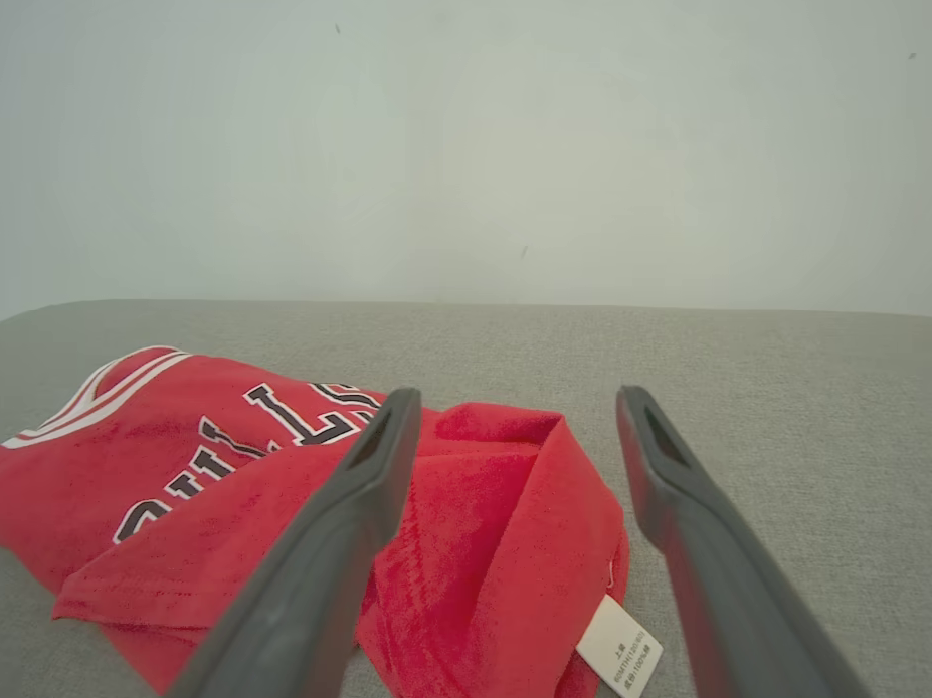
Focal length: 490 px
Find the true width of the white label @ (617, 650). About 3.1 cm.
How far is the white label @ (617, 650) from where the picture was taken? About 19.1 cm.
